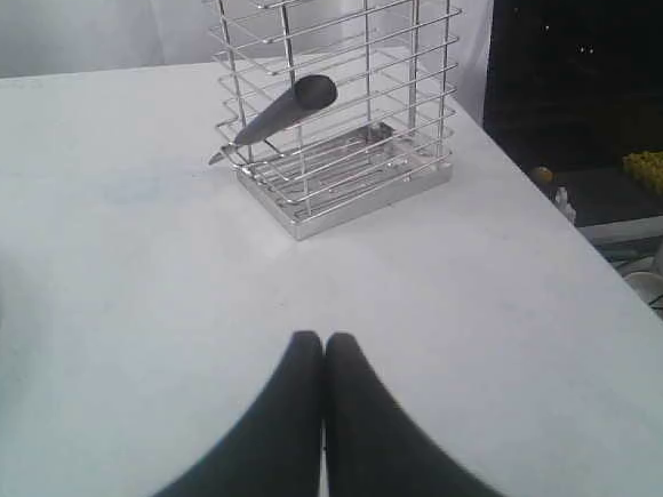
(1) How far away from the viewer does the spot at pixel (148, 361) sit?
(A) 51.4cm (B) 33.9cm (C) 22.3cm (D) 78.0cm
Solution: B
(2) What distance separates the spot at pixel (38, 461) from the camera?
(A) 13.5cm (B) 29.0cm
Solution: B
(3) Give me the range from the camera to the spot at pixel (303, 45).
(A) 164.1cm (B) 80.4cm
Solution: B
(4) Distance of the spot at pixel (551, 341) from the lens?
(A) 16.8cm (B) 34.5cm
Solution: B
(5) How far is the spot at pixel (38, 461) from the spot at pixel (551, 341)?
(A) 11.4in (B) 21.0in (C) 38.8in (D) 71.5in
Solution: A
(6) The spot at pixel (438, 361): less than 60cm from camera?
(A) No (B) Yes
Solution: B
